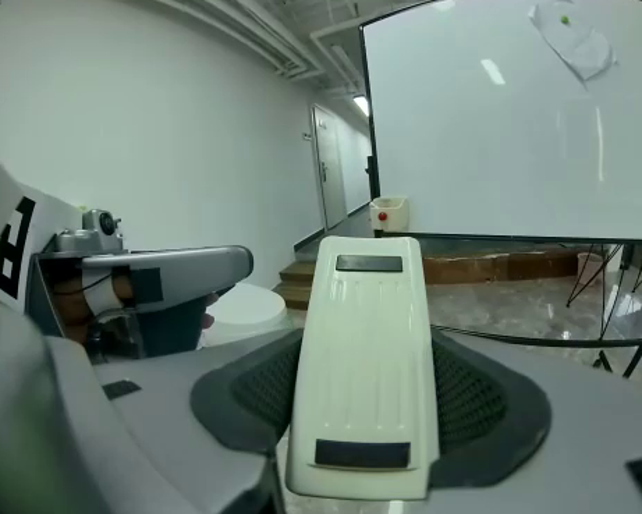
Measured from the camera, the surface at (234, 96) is 1.69 m away.
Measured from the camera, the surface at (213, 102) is 1.53 m away.
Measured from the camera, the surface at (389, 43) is 0.52 m away.
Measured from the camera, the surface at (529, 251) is 1.36 m away.
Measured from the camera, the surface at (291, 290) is 2.25 m away.
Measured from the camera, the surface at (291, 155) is 2.57 m away.
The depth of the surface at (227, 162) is 1.79 m.
